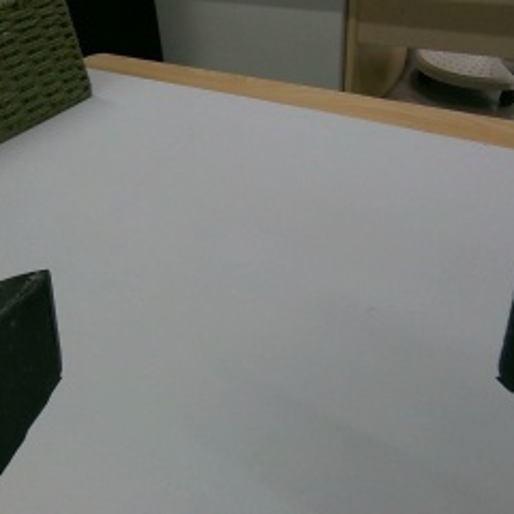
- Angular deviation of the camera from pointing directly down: 48 deg
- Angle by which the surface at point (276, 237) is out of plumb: 90 deg
